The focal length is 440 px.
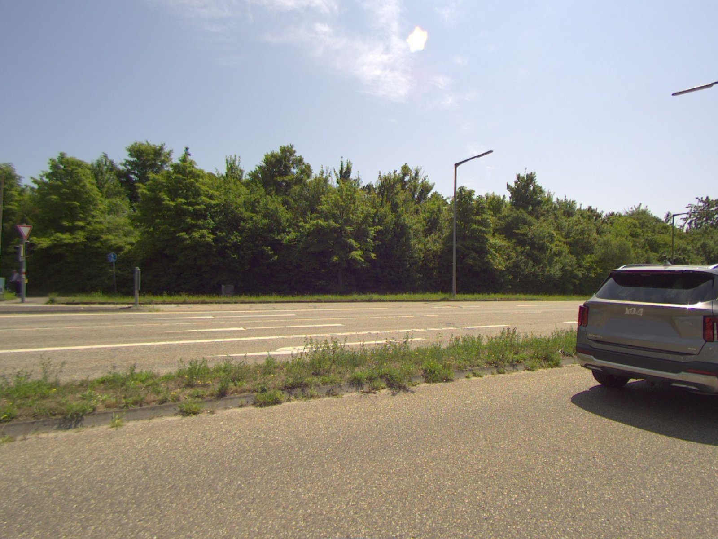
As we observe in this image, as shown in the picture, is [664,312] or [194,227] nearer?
[664,312]

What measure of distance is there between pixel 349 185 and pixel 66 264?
20254 mm

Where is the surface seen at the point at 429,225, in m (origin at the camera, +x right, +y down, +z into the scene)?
(5.96, -3.59, 37.51)

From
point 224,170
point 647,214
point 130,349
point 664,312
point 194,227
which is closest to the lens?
point 664,312

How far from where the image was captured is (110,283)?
97.9 ft

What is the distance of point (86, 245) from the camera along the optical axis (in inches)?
1212

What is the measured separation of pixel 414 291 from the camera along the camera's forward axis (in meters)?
29.1

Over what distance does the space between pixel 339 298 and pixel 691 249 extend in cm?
5342

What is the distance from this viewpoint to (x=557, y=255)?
4045 cm

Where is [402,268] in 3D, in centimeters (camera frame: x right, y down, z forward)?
(322, -7, 3290)

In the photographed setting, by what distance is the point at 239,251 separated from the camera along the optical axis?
2819 cm

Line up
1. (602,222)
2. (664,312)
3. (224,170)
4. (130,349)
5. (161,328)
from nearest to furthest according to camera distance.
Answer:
(664,312) → (130,349) → (161,328) → (224,170) → (602,222)

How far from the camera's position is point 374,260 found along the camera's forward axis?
32492mm

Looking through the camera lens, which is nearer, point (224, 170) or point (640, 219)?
point (224, 170)

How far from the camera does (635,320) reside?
4470 millimetres

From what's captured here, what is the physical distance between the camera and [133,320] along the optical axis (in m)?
12.5

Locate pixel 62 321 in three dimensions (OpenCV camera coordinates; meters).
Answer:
(-7.98, 1.35, 11.87)

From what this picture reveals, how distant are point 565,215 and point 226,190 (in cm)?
3355

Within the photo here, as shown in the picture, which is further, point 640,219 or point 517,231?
point 640,219

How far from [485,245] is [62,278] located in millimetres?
30768

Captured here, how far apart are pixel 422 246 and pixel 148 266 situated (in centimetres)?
1962

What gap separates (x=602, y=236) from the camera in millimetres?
43186

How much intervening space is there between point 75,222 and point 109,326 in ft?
79.2
